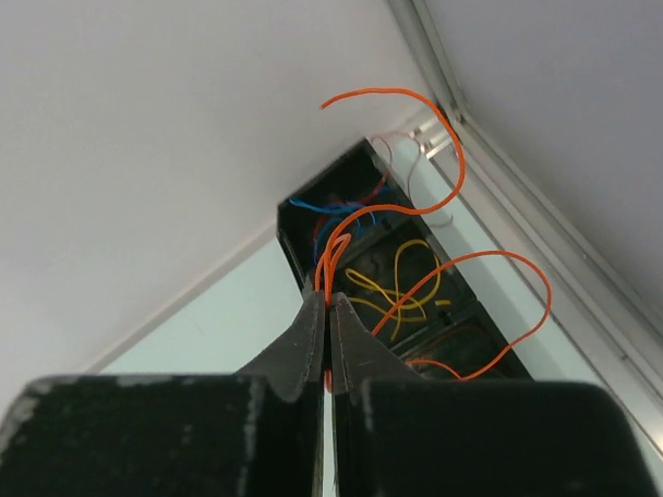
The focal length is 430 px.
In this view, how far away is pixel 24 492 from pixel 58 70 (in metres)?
0.46

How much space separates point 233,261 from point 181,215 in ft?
0.41

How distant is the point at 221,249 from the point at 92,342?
29.0 cm

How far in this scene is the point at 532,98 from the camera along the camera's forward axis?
35.5 cm

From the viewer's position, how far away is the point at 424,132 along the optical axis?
590 millimetres

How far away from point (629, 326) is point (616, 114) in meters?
0.24

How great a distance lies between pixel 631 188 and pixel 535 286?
0.541 ft

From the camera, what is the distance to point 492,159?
536mm

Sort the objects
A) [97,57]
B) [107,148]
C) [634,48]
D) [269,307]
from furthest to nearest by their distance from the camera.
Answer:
[269,307]
[107,148]
[97,57]
[634,48]

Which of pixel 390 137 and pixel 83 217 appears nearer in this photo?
pixel 83 217

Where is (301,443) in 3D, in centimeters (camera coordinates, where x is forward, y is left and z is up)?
(5.1, 0.4, -2.4)

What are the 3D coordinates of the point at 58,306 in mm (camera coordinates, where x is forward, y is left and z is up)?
(618, 400, -86)

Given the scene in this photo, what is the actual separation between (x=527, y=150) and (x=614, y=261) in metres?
0.14

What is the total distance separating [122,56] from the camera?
1.313ft

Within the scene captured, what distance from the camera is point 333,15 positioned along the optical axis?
0.45 m

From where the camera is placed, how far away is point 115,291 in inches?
25.26

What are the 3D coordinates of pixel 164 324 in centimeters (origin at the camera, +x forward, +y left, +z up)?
(70.2, 27.7, -12.5)

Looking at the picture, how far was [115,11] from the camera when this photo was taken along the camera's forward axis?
1.215 feet

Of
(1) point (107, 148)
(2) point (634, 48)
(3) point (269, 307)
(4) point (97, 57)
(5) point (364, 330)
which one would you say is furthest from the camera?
(3) point (269, 307)

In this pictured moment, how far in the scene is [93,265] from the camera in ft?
1.92

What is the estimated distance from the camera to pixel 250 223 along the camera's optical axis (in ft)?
2.13

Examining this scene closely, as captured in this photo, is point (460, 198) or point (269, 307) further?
point (269, 307)

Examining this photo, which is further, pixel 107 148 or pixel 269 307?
pixel 269 307
